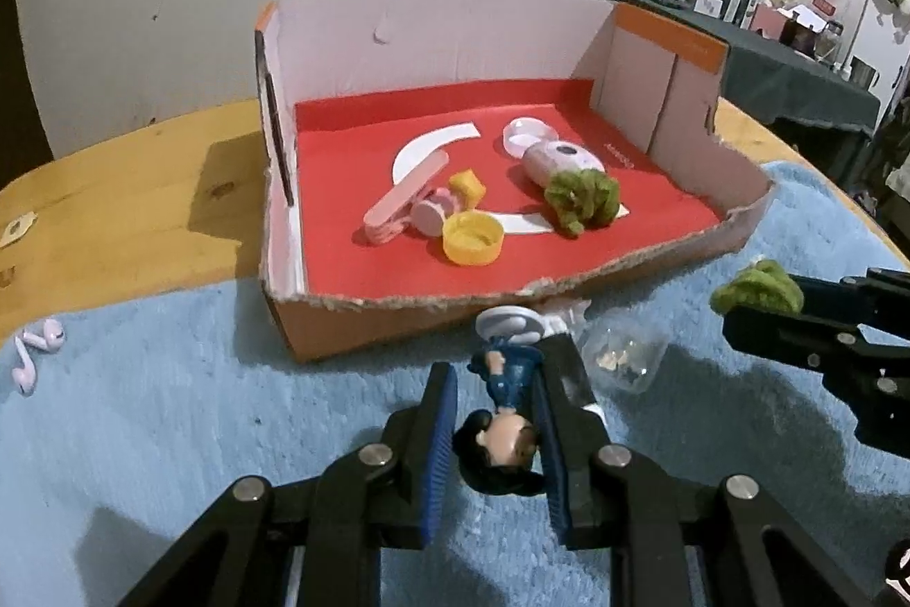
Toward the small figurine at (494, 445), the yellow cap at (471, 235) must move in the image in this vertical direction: down.
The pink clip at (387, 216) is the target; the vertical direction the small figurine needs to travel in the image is up.
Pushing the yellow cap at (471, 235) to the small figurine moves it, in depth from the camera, closer
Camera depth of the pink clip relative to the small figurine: farther.
